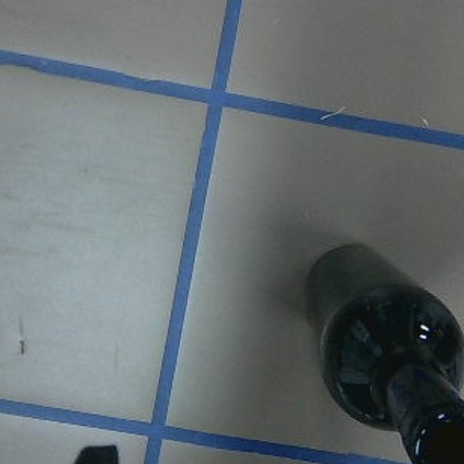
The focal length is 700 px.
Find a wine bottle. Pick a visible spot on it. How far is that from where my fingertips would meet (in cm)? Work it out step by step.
Where the fingertips would meet: at (328, 458), depth: about 16.0 cm
Wine bottle: at (393, 342), depth: about 31.9 cm
Forward = object depth - fingertip depth = 31.9 - 16.0 = 15.9 cm
Right of the fingertips: about 4.1 cm
Down from the fingertips: about 0.5 cm
Distance = sqrt(forward^2 + right^2 + down^2) = sqrt(15.9^2 + 4.1^2 + 0.5^2) = 16.4 cm
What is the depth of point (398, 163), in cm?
48.4
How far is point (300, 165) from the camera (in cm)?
48.2
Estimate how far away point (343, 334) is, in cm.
33.6
